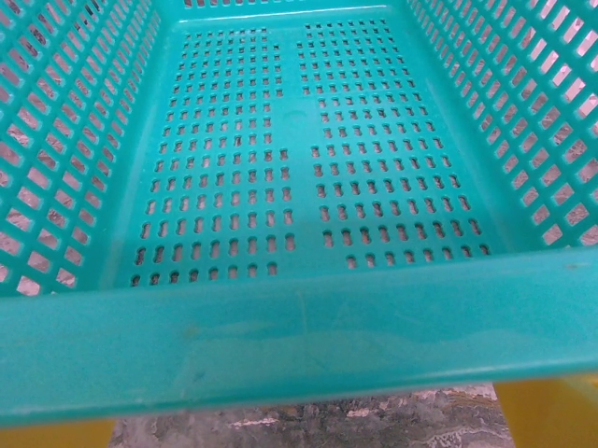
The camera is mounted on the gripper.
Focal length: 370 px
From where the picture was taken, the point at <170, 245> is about 7.3 inches away.
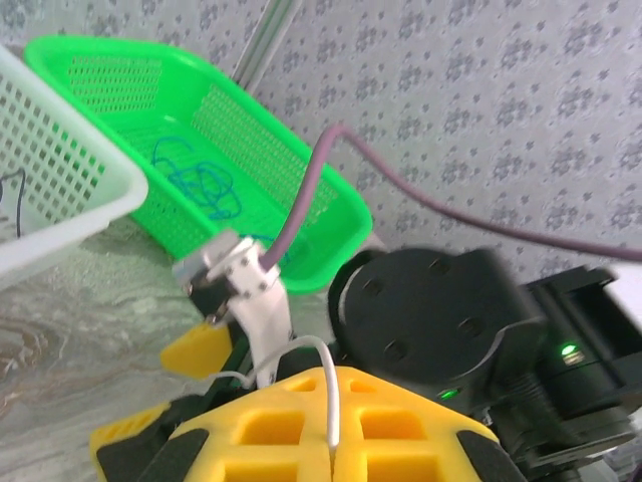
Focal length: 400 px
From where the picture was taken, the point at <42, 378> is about 11.0 inches away.
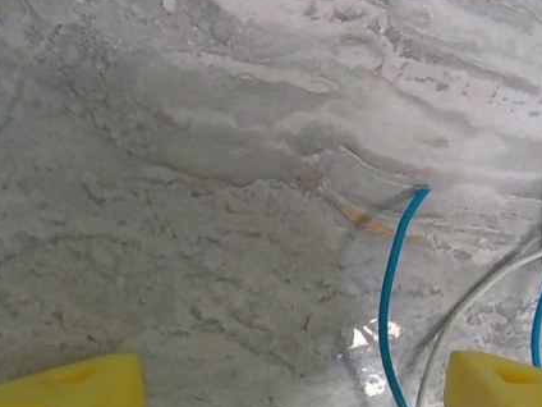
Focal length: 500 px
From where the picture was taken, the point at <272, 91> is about 3.8 inches away.
